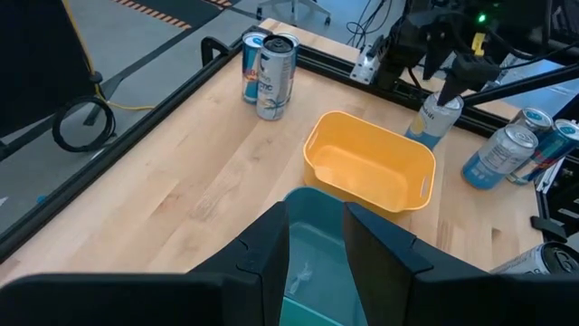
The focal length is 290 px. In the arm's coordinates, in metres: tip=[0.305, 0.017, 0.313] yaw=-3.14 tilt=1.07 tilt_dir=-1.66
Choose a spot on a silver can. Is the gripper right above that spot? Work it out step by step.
Silver can: pixel (276, 57)
Where the gripper would land: below the picture
Gap right in the picture ≈ -0.012 m
Gap up in the picture ≈ 0.410 m
Picture right, in the arm's axes = (cos(yaw), sin(yaw)) = (cos(-3.14), sin(-3.14)) = (-1.000, -0.002)
Picture up, in the arm's axes = (-sin(yaw), cos(yaw)) = (0.002, -1.000)
Move = gap right × picture right + gap up × picture up = -0.012 × (-1.000, -0.002) + 0.410 × (0.002, -1.000) = (0.013, -0.410) m
New position = tip + move = (0.305, 0.017) + (0.013, -0.410) = (0.318, -0.393) m
Distance to move = √(0.013² + (-0.410)²) = 0.410 m
Lined up (within 0.02 m)? 0.410 ≥ 0.02, so no
